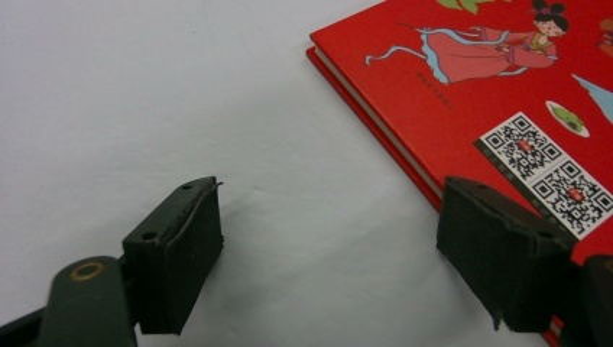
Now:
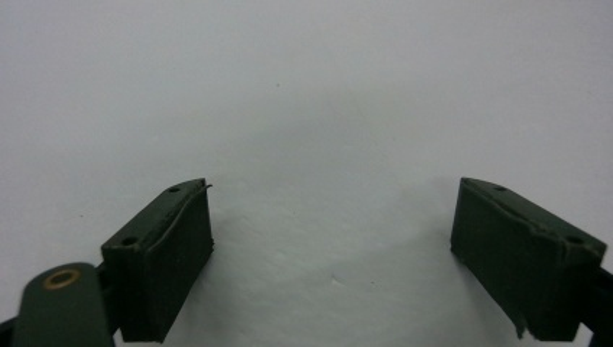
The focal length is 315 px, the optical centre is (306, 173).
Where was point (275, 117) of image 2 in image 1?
[193, 62]
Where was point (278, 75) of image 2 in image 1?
[192, 24]
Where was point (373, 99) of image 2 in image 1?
[284, 35]
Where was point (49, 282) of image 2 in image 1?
on the gripper
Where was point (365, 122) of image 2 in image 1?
[277, 56]
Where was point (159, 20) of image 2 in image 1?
out of view
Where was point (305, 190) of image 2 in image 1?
[226, 121]
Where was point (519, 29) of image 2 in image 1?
out of view
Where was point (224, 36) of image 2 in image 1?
out of view
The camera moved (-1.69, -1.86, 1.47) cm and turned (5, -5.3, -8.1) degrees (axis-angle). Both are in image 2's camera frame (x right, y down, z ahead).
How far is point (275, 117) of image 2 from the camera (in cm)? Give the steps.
In image 1: (193, 62)
Lens distortion: small
Without the rotation = (193, 62) rotated by (-5, 5.3, 8.1) degrees = (241, 82)
Disparity in y = 82 - 117 = -35 px
Pixels from centre = 82 - 173 = -91 px
Depth = (focal length * move down - pixels from centre * move ahead) / disparity = (315 * (-1.86) - (-91) * 1.47) / (-35) = (-585.9 - (-133.77)) / (-35) = -452.13 / (-35) = 12.9 cm
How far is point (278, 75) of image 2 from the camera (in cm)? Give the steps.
In image 1: (192, 24)
Lens distortion: small
Without the rotation = (192, 24) rotated by (-5, 5.3, 8.1) degrees = (246, 48)
Disparity in x = 246 - 278 = -32 px
Pixels from centre = 246 - 306 = -60 px
Depth = (focal length * move right - pixels from centre * move ahead) / disparity = (315 * (-1.69) - (-60) * 1.47) / (-32) = (-532.35 - (-88.2)) / (-32) = -444.15 / (-32) = 13.9 cm
